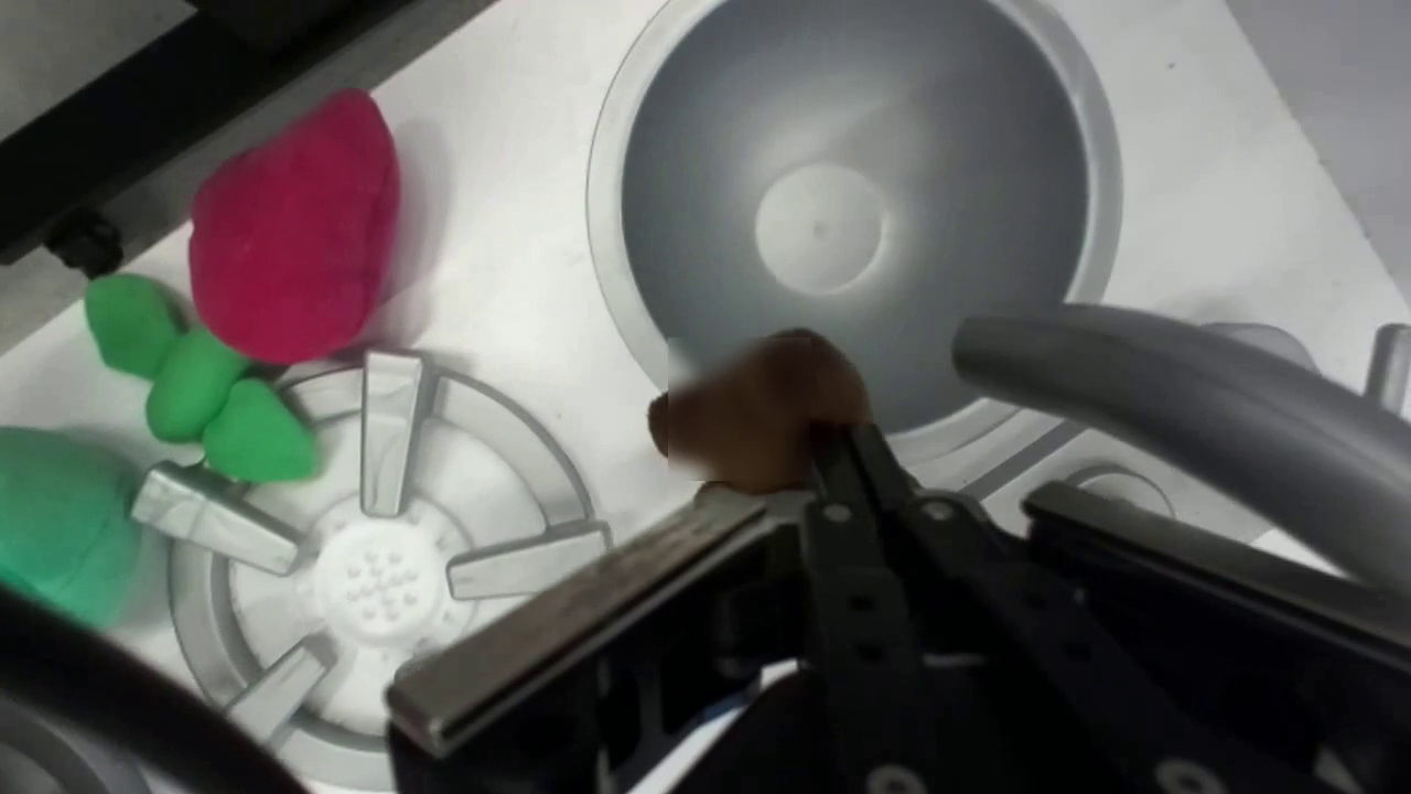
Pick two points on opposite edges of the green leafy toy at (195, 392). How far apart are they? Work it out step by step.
Physical span ≈ 8.8 cm
Edges: (85, 302), (301, 478)
Apparent span = sqrt((301 - 85)^2 + (478 - 302)^2) = 279 px
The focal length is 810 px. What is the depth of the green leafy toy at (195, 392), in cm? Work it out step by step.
Distance from the camera = focal length * physical span / apparent span = 810 * 8.8 / 279 = 25.5 cm
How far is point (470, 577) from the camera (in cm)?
23.7
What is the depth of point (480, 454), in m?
0.25
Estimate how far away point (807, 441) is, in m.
0.16
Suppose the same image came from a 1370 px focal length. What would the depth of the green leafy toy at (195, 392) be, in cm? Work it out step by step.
Distance from the camera = focal length * physical span / apparent span = 1370 * 8.8 / 279 = 43.2 cm
